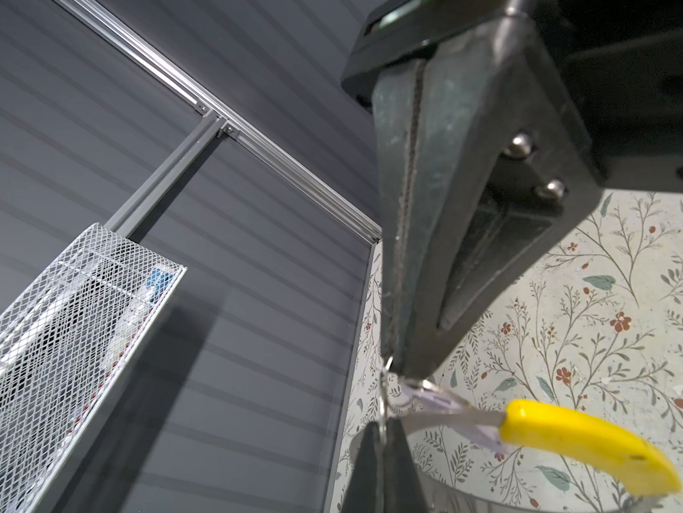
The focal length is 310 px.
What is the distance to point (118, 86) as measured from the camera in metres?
0.631

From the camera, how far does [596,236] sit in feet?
1.117

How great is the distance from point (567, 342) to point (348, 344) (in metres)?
0.464

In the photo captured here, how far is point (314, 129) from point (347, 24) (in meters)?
0.210

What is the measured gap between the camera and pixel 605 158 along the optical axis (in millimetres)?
77

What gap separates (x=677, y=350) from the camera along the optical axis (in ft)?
0.766

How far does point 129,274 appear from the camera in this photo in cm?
42.2

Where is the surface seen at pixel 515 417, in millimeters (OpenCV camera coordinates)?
(51, 44, 85)

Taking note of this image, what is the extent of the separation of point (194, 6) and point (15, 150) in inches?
13.71

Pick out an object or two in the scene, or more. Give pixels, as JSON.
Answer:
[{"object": "keyring", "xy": [514, 512]}]

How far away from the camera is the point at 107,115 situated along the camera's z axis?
1.958ft

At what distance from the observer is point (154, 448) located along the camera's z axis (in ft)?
1.476

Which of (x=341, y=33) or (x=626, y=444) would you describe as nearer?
(x=626, y=444)

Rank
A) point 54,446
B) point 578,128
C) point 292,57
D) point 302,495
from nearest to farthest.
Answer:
point 578,128 < point 54,446 < point 302,495 < point 292,57

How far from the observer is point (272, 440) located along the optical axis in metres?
0.536

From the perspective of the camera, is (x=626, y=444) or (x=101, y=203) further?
(x=101, y=203)

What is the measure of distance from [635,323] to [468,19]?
0.348m

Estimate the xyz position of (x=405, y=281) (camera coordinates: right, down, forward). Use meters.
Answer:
(0.017, 0.006, 0.080)
